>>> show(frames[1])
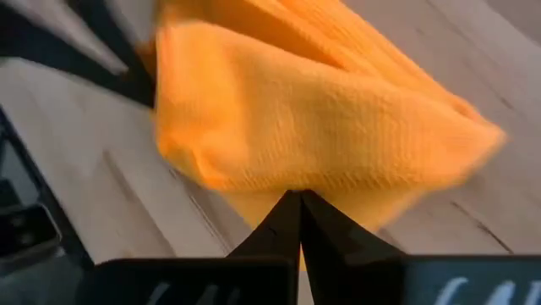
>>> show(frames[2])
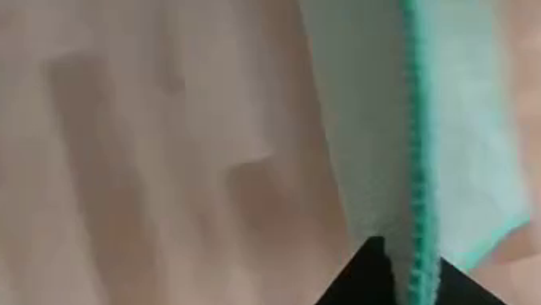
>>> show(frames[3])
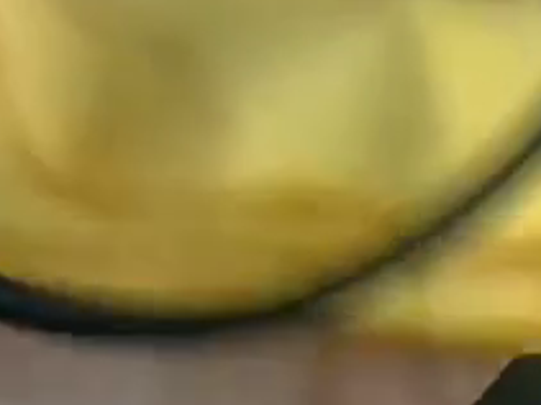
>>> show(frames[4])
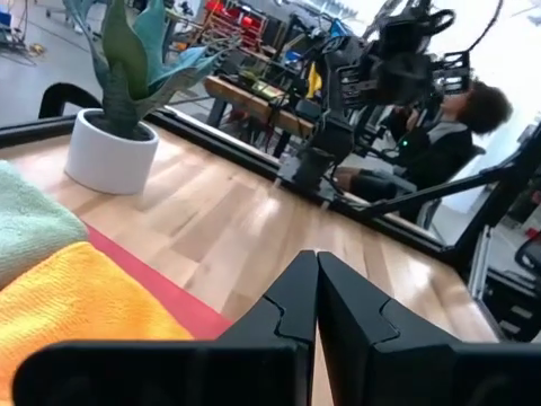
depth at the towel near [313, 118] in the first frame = 0.11 metres
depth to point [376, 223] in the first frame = 0.12 metres
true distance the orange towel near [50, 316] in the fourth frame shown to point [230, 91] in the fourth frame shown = 1.82 metres
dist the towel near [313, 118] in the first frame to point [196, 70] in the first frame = 0.06 metres
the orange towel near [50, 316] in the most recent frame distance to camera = 0.19 metres
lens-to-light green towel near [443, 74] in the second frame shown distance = 0.35 metres
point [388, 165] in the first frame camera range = 0.10 metres
